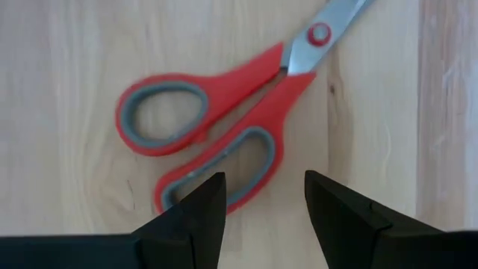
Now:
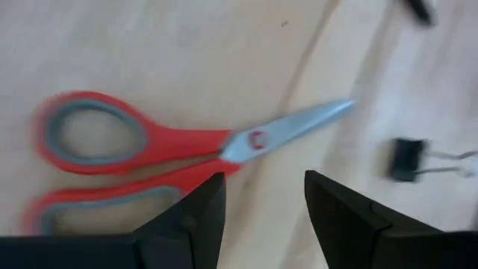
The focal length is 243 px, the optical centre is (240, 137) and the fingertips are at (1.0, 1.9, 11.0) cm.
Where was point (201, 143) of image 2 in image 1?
[260, 69]
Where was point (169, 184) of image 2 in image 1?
[247, 127]
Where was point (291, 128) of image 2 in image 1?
[351, 3]
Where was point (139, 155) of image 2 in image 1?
[205, 115]
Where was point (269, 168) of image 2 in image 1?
[348, 59]
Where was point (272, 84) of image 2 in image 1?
out of view
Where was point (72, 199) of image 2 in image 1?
[179, 176]
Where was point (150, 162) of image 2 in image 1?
[221, 114]
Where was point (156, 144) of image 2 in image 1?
[217, 96]
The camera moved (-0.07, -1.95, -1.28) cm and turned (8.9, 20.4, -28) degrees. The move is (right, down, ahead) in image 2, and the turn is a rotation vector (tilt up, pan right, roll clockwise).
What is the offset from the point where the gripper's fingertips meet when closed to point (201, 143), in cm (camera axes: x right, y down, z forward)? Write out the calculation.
Match in image 1: (260, 69)
Lens distortion: small
Without the rotation = (260, 69) rotated by (-8.9, -20.4, 28) degrees = (197, 103)
Parallax in y = 103 - 143 = -40 px
Pixels from centre = 103 - 137 = -34 px
Depth = (focal length * move down - pixels from centre * move ahead) / parallax = (243 * (-1.95) - (-34) * (-1.28)) / (-40) = (-473.85 - 43.52) / (-40) = -517.37 / (-40) = 12.9 cm
Right of the camera = (x - centre x) * depth / focal length = (201 - 240) * 12.9 / 243 = -2.1 cm
Down from the camera = (y - centre y) * depth / focal length = (143 - 137) * 12.9 / 243 = 0.3 cm
From the fingertips = (right, down, depth) - fingertips = (-2.1, 0.3, 12.9) - (1.0, 1.9, 11.0) = (-3.1, -1.6, 1.9) cm
Between the fingers? no
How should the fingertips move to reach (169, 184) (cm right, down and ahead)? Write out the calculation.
Match in image 1: (247, 127)
Lens distortion: small
Without the rotation = (247, 127) rotated by (-8.9, -20.4, 28) degrees = (155, 147)
Parallax in y = 147 - 184 = -37 px
Pixels from centre = 147 - 137 = 10 px
Depth = (focal length * move down - pixels from centre * move ahead) / parallax = (243 * (-1.95) - 10 * (-1.28)) / (-37) = (-473.85 - (-12.8)) / (-37) = -461.05 / (-37) = 12.5 cm
Right of the camera = (x - centre x) * depth / focal length = (169 - 240) * 12.5 / 243 = -3.7 cm
Down from the camera = (y - centre y) * depth / focal length = (184 - 137) * 12.5 / 243 = 2.4 cm
From the fingertips = (right, down, depth) - fingertips = (-3.7, 2.4, 12.5) - (1.0, 1.9, 11.0) = (-4.7, 0.5, 1.5) cm
Between the fingers? maybe
